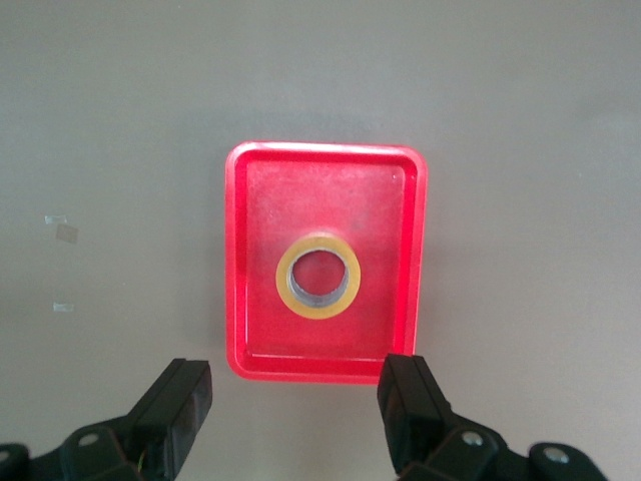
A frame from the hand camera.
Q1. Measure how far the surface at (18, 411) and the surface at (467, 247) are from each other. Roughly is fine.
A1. ~73 cm

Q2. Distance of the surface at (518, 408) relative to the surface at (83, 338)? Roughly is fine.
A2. ~67 cm

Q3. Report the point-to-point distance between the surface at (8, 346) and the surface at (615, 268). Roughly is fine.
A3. ~91 cm

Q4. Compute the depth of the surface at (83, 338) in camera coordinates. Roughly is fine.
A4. ~58 cm

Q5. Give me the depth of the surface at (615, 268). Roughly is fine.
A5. ~55 cm

